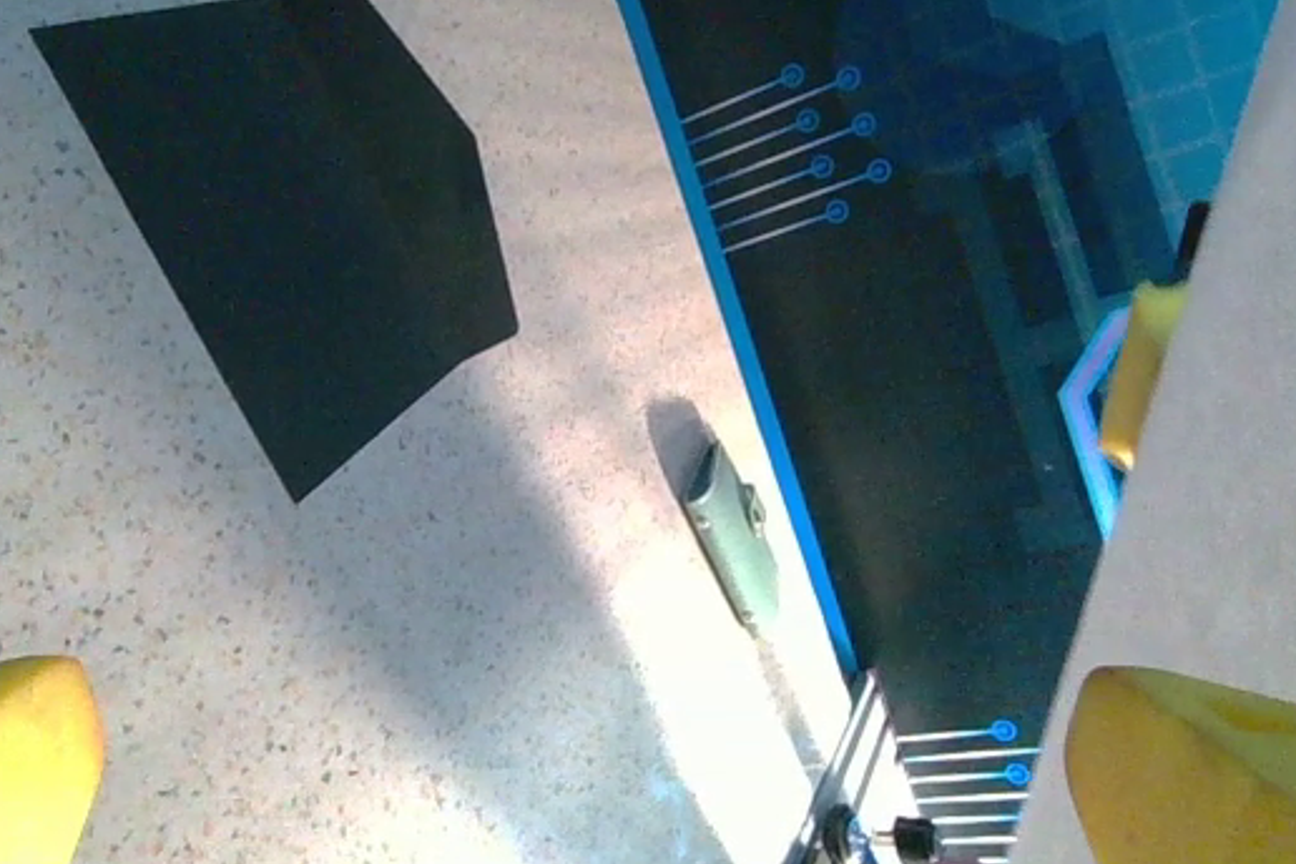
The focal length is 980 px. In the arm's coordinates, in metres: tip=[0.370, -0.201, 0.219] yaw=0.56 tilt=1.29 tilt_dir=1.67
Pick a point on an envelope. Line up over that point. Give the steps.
Envelope: pixel (290, 209)
Where the gripper would land: left of the picture
Gap right in the picture ~ 0.097 m
Gap up in the picture ~ 0.230 m
Picture right, in the arm's axes = (cos(yaw), sin(yaw)) = (cos(0.56), sin(0.56)) = (0.847, 0.531)
Picture up, in the arm's axes = (-sin(yaw), cos(yaw)) = (-0.531, 0.847)
Move = gap right * picture right + gap up * picture up = 0.097 * (0.847, 0.531) + 0.230 * (-0.531, 0.847) = (-0.040, 0.246) m
New position = tip + move = (0.370, -0.201) + (-0.040, 0.246) = (0.330, 0.045) m
Length of the move = sqrt((-0.040)**2 + 0.246**2) = 0.249 m
Lined up before moving (within 0.02 m)? 0.249 >= 0.02, so no
